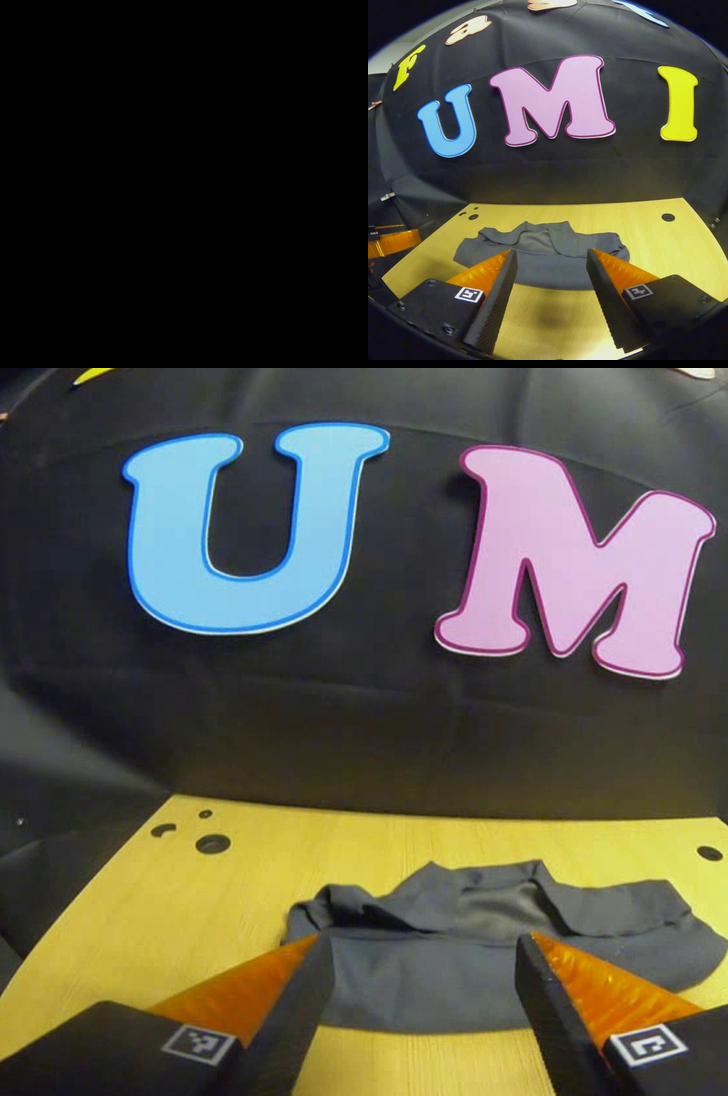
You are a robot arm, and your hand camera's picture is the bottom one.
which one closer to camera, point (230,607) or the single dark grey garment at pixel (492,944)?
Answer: The single dark grey garment at pixel (492,944) is closer.
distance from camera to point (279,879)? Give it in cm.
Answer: 51.1 centimetres or so.
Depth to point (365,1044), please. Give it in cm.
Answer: The camera is 27.1 centimetres from point (365,1044).
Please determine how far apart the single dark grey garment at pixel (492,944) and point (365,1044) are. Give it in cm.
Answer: It's about 19.5 centimetres.
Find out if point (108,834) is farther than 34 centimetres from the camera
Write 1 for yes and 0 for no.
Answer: 1
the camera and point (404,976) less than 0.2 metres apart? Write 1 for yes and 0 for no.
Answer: 0
